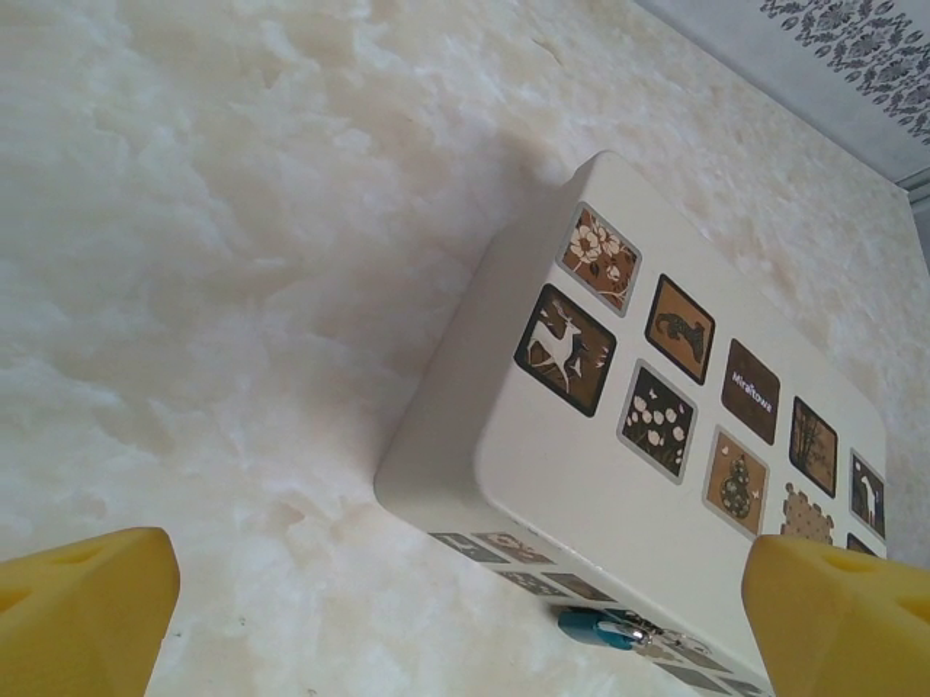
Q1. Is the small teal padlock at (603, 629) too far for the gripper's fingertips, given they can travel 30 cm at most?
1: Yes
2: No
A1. 2

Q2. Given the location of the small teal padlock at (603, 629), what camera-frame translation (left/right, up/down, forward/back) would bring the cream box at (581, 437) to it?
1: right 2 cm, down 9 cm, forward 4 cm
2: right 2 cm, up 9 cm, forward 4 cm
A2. 1

